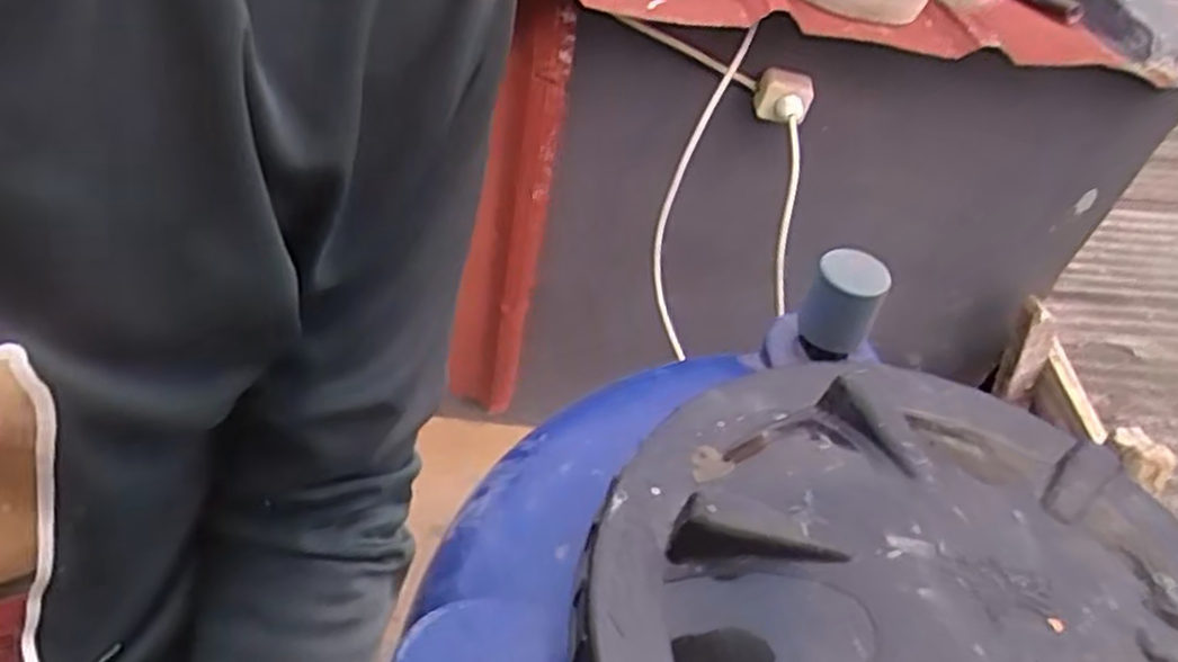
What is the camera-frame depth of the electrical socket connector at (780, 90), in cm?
122.4
